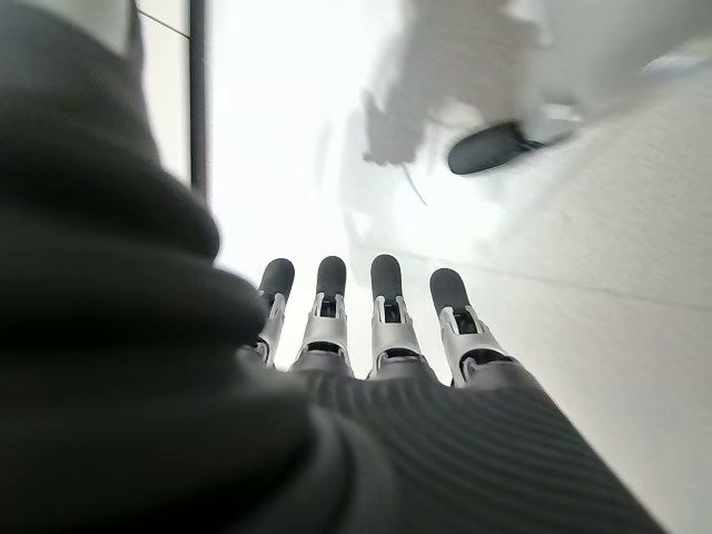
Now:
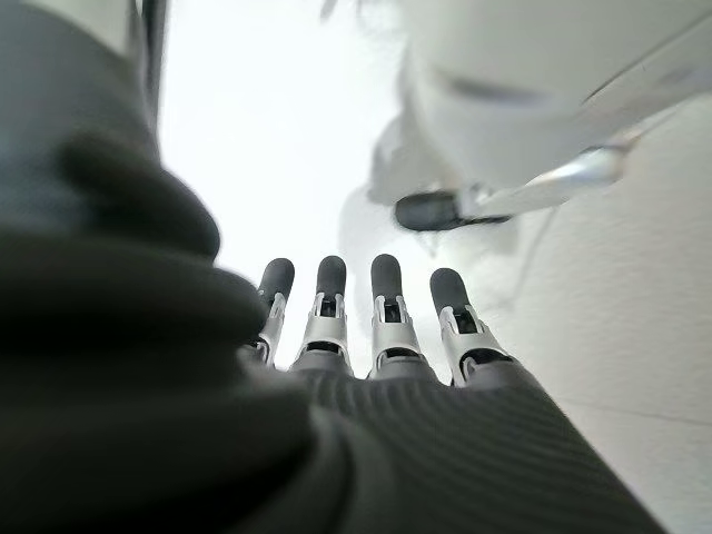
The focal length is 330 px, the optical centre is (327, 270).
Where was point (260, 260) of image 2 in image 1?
[317, 164]
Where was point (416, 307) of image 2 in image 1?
[491, 212]
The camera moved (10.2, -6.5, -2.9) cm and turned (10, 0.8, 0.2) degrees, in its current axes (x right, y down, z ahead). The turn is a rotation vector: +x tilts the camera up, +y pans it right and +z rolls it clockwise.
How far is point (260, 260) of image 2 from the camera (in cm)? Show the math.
Same point in image 1: (317, 164)
Lens distortion: small
With the camera's turn undone = (317, 164) rotated by (-10, -0.8, -0.2) degrees = (313, 225)
Shift in x = 313 − 260 = 53 px
Pixels from centre = 313 − 327 = -14 px
Depth = (focal length × move right − pixels from centre × move ahead) ÷ shift = (330 × 10.2 − (-14) × (-2.9)) ÷ 53 = (3366 − 40.6) ÷ 53 = 3325.4 ÷ 53 = 62.7 cm
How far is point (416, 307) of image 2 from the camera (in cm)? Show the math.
Same point in image 1: (491, 212)
Lens distortion: small
With the camera's turn undone = (491, 212) rotated by (-10, -0.8, -0.2) degrees = (483, 270)
Shift in x = 483 − 416 = 67 px
Pixels from centre = 483 − 327 = 156 px
Depth = (focal length × move right − pixels from centre × move ahead) ÷ shift = (330 × 10.2 − 156 × (-2.9)) ÷ 67 = (3366 − (-452.4)) ÷ 67 = 3818.4 ÷ 67 = 57.0 cm
